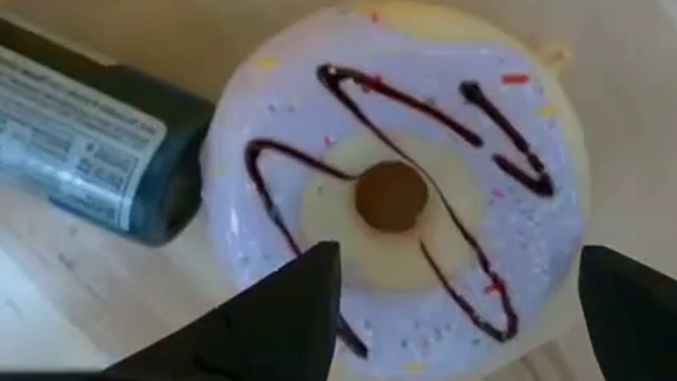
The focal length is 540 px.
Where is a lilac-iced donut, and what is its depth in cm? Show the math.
Pixel: (398, 212)
Edges: (241, 66), (555, 290)
Apparent size = sqrt((555 - 241)^2 + (290 - 66)^2) = 386 px
Real size: about 7.8 cm
Depth = focal length * real size / apparent size = 540 * 7.8 / 386 = 10.9 cm
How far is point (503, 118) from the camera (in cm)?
10.1
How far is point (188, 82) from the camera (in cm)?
13.3
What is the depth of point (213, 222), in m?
0.12
